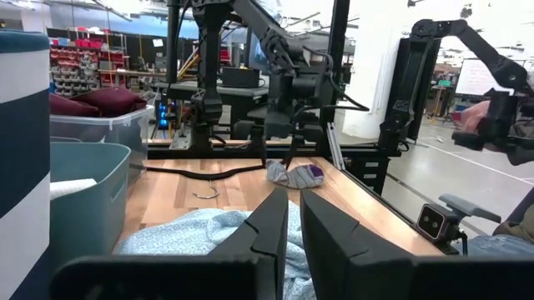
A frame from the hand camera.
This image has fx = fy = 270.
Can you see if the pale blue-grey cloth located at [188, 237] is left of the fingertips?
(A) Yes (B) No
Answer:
A
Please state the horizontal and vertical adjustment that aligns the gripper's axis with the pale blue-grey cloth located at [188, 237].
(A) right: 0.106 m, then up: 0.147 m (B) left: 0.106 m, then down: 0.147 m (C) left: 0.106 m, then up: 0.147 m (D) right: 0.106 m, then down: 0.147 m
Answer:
B
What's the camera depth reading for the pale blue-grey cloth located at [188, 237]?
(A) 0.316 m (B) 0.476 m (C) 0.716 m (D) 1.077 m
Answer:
A
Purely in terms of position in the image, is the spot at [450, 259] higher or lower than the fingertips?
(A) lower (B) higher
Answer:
A
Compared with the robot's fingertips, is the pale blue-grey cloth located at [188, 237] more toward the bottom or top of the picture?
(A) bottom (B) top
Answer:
A
